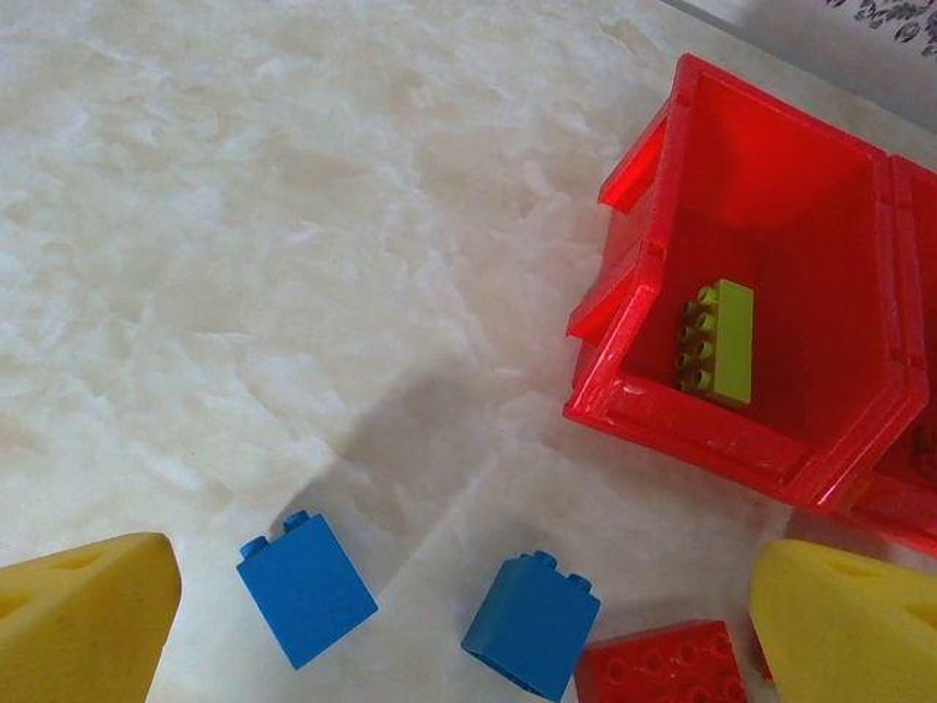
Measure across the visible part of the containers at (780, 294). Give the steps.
Physical size ≈ 15.3 cm
Edge pixels: (609, 228), (923, 350)
Size in pixels = √((923 - 609)² + (350 - 228)²) = 337 px
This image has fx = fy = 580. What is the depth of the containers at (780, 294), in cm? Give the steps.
Depth = focal length · physical size / size in pixels = 580 · 15.3 / 337 = 26.3 cm
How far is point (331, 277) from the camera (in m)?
0.270
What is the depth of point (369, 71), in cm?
32.6
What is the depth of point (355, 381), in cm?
25.4
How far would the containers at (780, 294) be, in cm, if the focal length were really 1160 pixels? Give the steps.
Depth = focal length · physical size / size in pixels = 1160 · 15.3 / 337 = 52.7 cm
